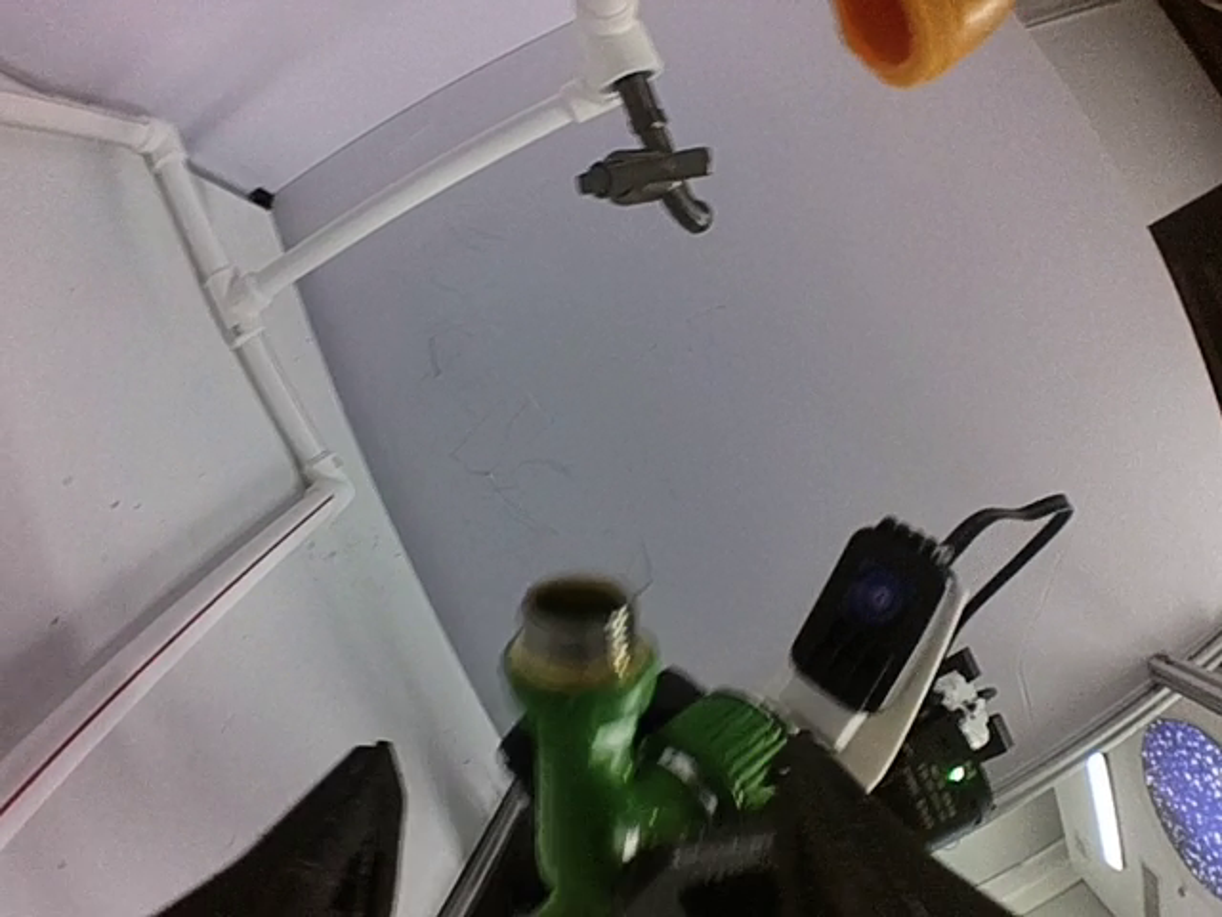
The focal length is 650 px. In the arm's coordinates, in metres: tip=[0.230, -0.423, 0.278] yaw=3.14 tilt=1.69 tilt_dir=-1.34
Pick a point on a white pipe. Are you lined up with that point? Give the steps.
White pipe: at (548, 115)
Spot straight below the gripper: left of the picture
Gap right in the picture ≈ -0.205 m, after correcting for the viewing angle (in raw pixels, the point is right of the landing spot)
Gap up in the picture ≈ 0.351 m
Picture right, in the arm's axes = (cos(yaw), sin(yaw)) = (cos(3.14), sin(3.14)) = (-1.000, 0.002)
Picture up, in the arm's axes = (-sin(yaw), cos(yaw)) = (-0.002, -1.000)
Move = gap right · picture right + gap up · picture up = -0.205 · (-1.000, 0.002) + 0.351 · (-0.002, -1.000) = (0.204, -0.351) m
Goal = tip + move = (0.230, -0.423) + (0.204, -0.351) = (0.434, -0.774) m
Distance to move = √(0.204² + (-0.351)²) = 0.406 m
Lined up (within 0.02 m)? 0.406 ≥ 0.02, so no
